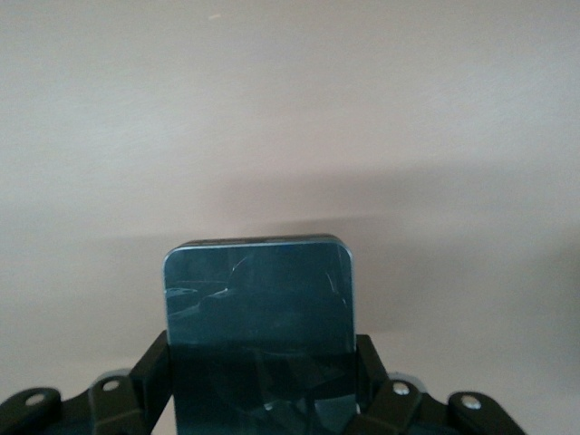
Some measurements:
is there a black glossy phone here
Reply YES or NO. Answer: YES
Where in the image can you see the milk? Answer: I can't see the milk here.
